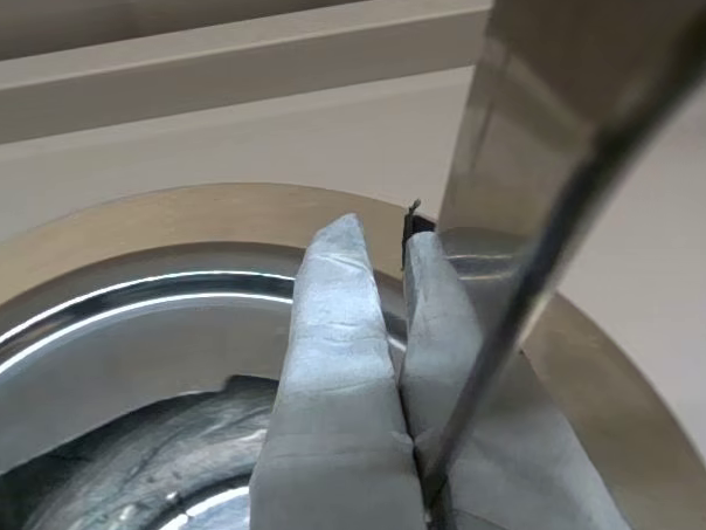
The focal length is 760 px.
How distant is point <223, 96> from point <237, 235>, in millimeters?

It comes to 70 millimeters.

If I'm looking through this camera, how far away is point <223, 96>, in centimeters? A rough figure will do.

30 centimeters.

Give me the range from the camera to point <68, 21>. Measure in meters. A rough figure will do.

It's 0.30 meters away.

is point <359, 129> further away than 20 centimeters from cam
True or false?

True

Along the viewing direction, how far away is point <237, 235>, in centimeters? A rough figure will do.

That's 26 centimeters.

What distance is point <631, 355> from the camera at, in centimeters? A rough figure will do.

The depth is 25 centimeters.

